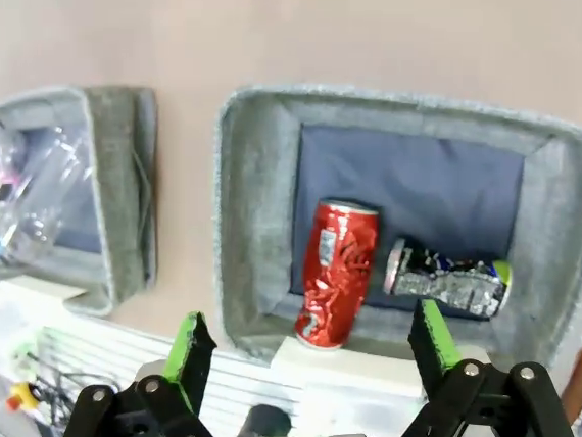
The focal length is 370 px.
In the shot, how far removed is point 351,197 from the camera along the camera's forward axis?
32.8cm

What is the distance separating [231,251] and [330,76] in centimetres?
17.6

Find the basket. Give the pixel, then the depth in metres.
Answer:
(248, 201), 0.317 metres

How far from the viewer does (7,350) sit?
608mm

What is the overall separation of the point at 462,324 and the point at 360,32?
28.7cm

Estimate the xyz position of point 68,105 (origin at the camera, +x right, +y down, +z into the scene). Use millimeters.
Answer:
(-242, -124, 345)

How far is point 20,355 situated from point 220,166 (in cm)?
75.4

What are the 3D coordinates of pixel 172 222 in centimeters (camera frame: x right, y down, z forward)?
(-12.6, 0.3, 38.0)

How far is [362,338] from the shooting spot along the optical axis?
1.096ft

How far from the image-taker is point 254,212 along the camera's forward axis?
1.072 feet

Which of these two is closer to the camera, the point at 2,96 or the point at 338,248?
the point at 338,248

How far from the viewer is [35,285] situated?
37.3 centimetres

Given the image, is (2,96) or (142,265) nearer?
(142,265)

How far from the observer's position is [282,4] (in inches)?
12.23

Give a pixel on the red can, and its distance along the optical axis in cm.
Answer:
(331, 273), 30.0 cm

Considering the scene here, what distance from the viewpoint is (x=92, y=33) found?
0.360 m

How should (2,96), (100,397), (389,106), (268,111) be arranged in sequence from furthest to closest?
(2,96) → (268,111) → (389,106) → (100,397)

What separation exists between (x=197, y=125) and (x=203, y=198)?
2.90 inches

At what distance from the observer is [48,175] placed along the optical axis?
0.401m

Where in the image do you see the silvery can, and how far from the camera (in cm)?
(447,279), 27.9 cm
